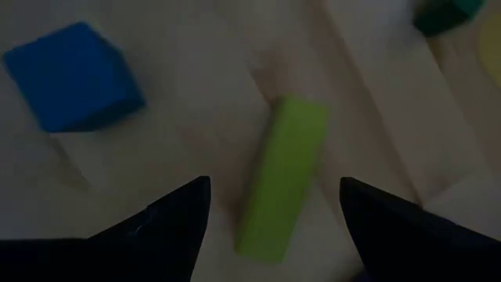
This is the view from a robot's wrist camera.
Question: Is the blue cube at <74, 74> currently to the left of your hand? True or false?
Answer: true

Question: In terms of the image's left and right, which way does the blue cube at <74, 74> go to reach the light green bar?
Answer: right

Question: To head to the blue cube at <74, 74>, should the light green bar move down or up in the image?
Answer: up

